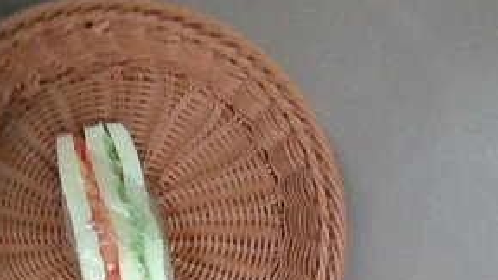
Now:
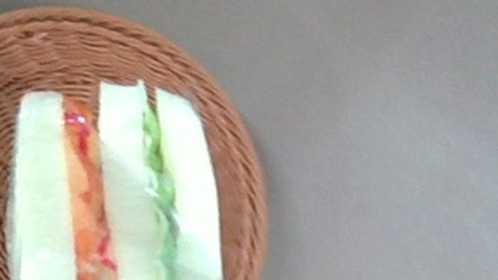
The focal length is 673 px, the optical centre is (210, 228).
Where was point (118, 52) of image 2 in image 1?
[189, 49]
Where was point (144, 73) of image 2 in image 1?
[217, 75]
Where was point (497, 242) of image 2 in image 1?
out of view
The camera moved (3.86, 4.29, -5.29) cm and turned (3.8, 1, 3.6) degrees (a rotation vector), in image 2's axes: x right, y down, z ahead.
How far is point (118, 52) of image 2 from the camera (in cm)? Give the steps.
Match in image 1: (189, 49)
Lens distortion: small
With the camera's turn undone = (189, 49) rotated by (-3.8, -1, -3.6) degrees = (168, 98)
Shift in x = 168 - 118 = 50 px
Pixels from centre = 168 - 210 = -42 px
Depth = (focal length · move right - pixels from centre · move ahead) / shift = (673 · 3.86 - (-42) · (-5.29)) / 50 = (2597.78 - 222.18) / 50 = 2375.6 / 50 = 47.5 cm
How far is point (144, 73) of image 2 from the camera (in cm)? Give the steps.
Match in image 1: (217, 75)
Lens distortion: small
With the camera's turn undone = (217, 75) rotated by (-3.8, -1, -3.6) degrees = (197, 122)
Shift in x = 197 - 144 = 53 px
Pixels from centre = 197 - 210 = -13 px
Depth = (focal length · move right - pixels from centre · move ahead) / shift = (673 · 3.86 - (-13) · (-5.29)) / 53 = (2597.78 - 68.77) / 53 = 2529.01 / 53 = 47.7 cm
